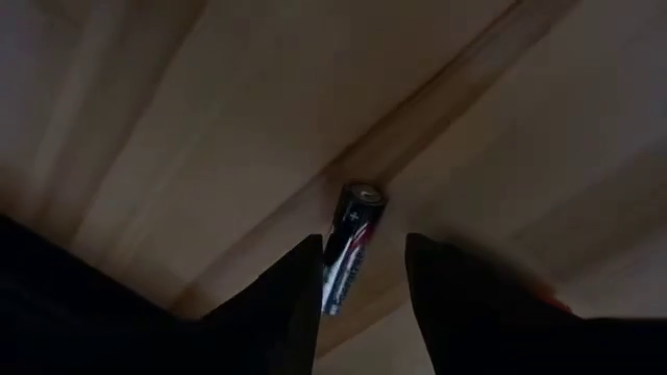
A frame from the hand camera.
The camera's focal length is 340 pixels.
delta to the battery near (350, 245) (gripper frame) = Left 0.5 cm, up 0.3 cm, back 0.3 cm
